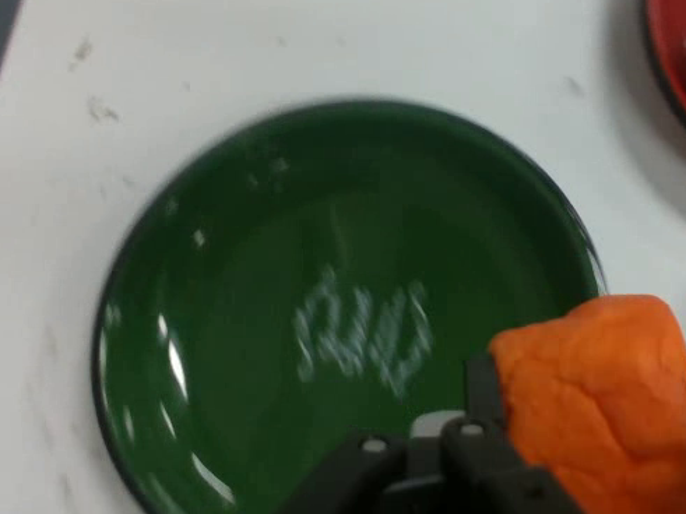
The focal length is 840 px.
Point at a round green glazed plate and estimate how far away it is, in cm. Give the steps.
Pixel: (302, 294)
Edges: (102, 428), (524, 157)
Apparent size = √((524 - 102)² + (428 - 157)²) = 502 px
Physical size ≈ 22.3 cm
Depth = focal length · physical size / apparent size = 840 · 22.3 / 502 = 37.3 cm
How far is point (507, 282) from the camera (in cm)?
39.2
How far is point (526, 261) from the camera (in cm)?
39.3
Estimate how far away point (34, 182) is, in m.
0.43
